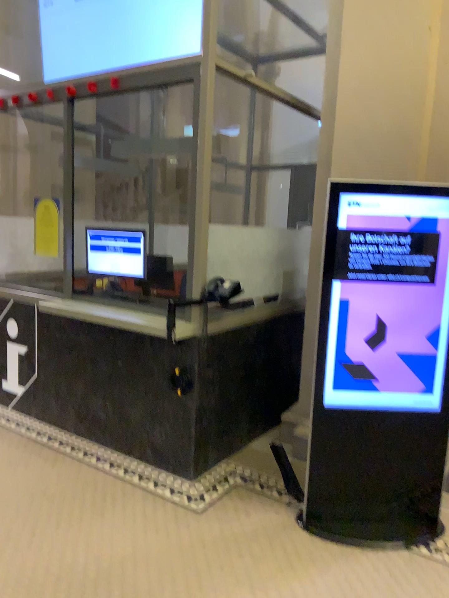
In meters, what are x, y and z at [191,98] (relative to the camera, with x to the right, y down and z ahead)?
(-0.19, -1.17, 2.99)

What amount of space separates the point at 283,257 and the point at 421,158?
4.40 feet

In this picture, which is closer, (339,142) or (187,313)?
(187,313)

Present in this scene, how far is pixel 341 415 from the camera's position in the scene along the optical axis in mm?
2627

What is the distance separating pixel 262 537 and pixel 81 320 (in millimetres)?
1754

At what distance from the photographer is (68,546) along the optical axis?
2396 mm

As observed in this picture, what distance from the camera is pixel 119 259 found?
3.65m

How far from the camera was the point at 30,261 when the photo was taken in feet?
15.1

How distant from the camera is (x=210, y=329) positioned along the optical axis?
296 cm

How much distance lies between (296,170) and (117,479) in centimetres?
267

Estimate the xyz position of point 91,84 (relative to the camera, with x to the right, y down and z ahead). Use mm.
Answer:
(-873, -1376, 3277)

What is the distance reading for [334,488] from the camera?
2633 millimetres

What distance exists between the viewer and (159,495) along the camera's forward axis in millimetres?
2896

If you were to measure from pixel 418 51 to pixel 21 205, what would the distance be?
3.54 metres

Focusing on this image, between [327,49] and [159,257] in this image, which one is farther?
[159,257]

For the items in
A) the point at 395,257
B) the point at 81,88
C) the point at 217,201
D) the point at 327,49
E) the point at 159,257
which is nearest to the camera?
the point at 395,257

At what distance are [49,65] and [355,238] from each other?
3151 mm

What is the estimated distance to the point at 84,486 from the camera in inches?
117

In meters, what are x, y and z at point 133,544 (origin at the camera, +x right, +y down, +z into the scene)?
(-0.45, 1.24, 2.45)

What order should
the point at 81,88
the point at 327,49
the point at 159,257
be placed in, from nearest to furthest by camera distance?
the point at 327,49
the point at 81,88
the point at 159,257

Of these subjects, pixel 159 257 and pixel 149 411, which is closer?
pixel 149 411

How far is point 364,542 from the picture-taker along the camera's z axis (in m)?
2.54

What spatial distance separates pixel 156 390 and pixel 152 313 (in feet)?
1.70
